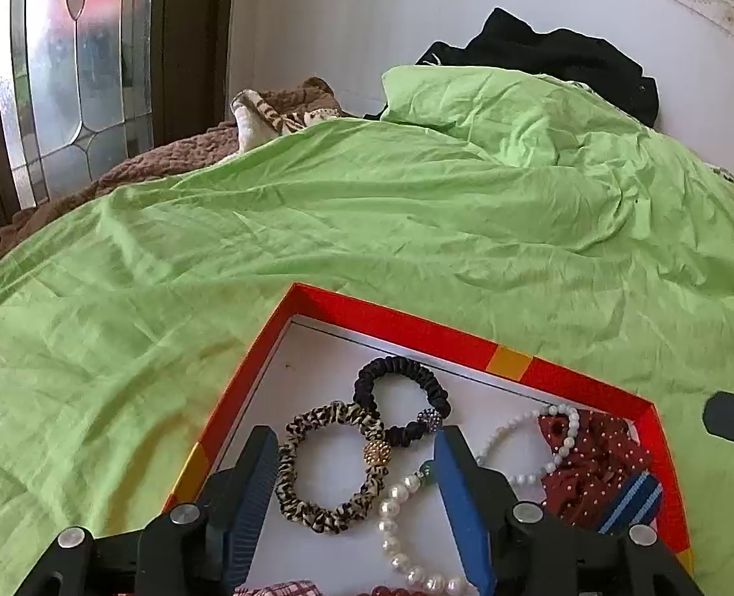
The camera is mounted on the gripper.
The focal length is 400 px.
The scene depth at point (205, 347) is 21.4 cm.
The camera is separated from point (67, 94) by 53.7 cm.
In the depth comparison of point (326, 468) and point (199, 371), the closer one is point (326, 468).
The actual distance between point (49, 392) and point (340, 433) is close to 16.6 cm.
Point (49, 392) appears at a camera distance of 16.6 cm.
The distance from the camera to point (249, 259) is 28.4 cm.
The camera is separated from point (340, 433) by 19.0 cm.
A straight line from point (326, 468) to point (249, 259) would be 16.8 cm long.
